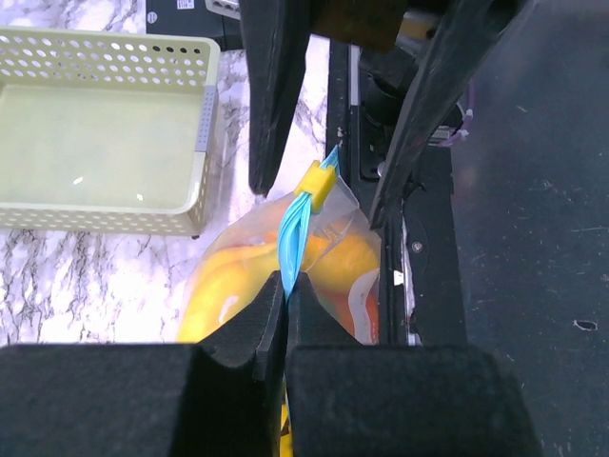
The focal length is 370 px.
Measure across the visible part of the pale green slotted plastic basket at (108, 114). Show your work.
Real size ~ 21.4 cm
Opposite edges: (104, 232), (113, 33)
Size in the image = sqrt((113 - 104)**2 + (232 - 33)**2) = 199 px
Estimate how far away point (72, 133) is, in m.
0.445
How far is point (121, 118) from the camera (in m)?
0.456
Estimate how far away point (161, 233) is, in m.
0.400
